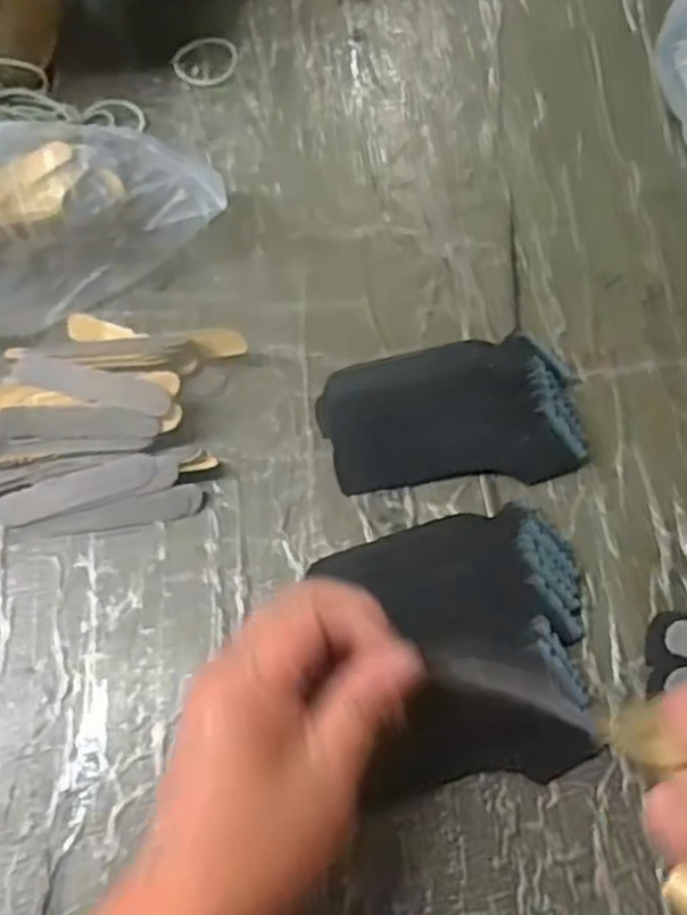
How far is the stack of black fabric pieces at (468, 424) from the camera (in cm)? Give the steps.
Opposite edges: (322, 433), (573, 403)
Physical span: about 13.1 cm
Span in pixels = sqrt((573 - 322)^2 + (433 - 403)^2) = 253 px
Focal length: about 830 px
Depth = focal length * physical span / span in pixels = 830 * 13.1 / 253 = 43.0 cm
